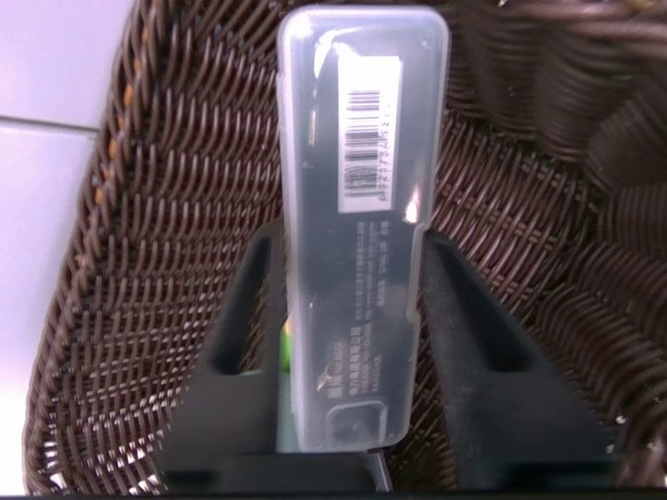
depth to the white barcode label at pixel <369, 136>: 0.12 m
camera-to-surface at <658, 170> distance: 0.12 m
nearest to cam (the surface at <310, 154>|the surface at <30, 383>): The surface at <310, 154>
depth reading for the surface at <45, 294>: 0.20 m
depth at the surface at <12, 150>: 0.15 m
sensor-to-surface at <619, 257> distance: 0.15 m
